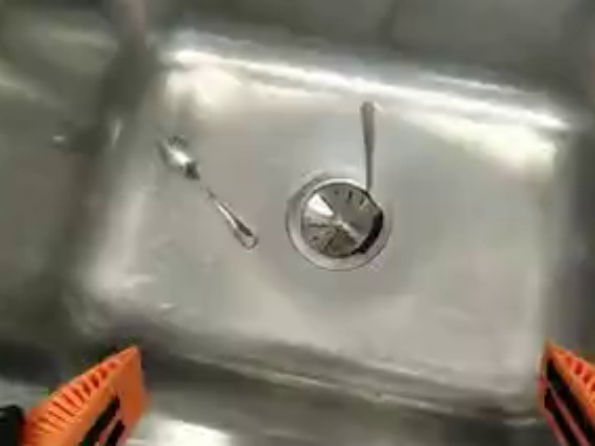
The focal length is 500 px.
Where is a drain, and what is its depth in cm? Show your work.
Location: (339, 224)
Endpoints: (301, 190), (368, 257)
Span in pixels = sqrt((368 - 301)**2 + (257 - 190)**2) = 95 px
Physical span ~ 8.1 cm
Depth = focal length * physical span / span in pixels = 500 * 8.1 / 95 = 42.6 cm
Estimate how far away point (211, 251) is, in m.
0.408
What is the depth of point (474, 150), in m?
0.462
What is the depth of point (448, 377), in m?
0.388
